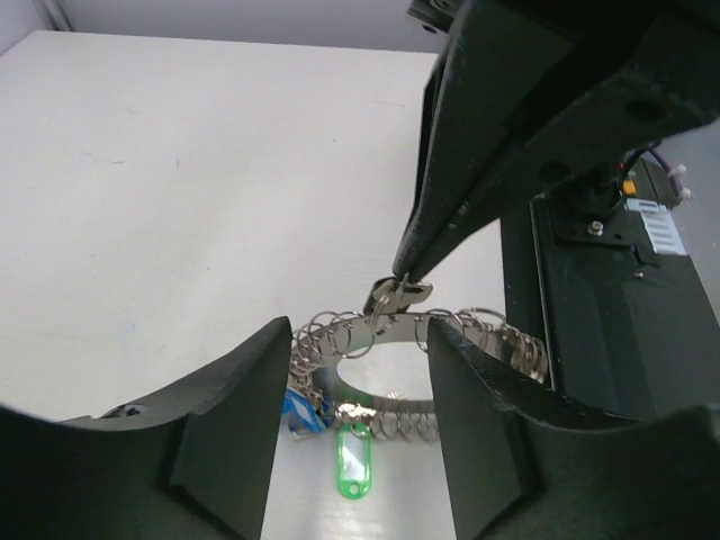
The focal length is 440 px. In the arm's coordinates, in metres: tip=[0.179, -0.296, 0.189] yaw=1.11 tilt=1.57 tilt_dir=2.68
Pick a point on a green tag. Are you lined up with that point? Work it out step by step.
Green tag: pixel (353, 441)
Going straight down, the gripper lands at: (361, 475)
Error right in the picture: about -0.005 m
Error up in the picture: about 0.021 m
Picture right, in the arm's axes = (cos(yaw), sin(yaw)) = (cos(1.11), sin(1.11)) = (0.445, 0.896)
Picture up, in the arm's axes = (-sin(yaw), cos(yaw)) = (-0.896, 0.445)
Move = error right * picture right + error up * picture up = -0.005 * (0.445, 0.896) + 0.021 * (-0.896, 0.445) = (-0.021, 0.005) m
New position = tip + move = (0.179, -0.296) + (-0.021, 0.005) = (0.158, -0.291) m
Distance to move = sqrt((-0.021)^2 + 0.005^2) = 0.022 m
Lined up (within 0.02 m)? 0.022 >= 0.02, so no
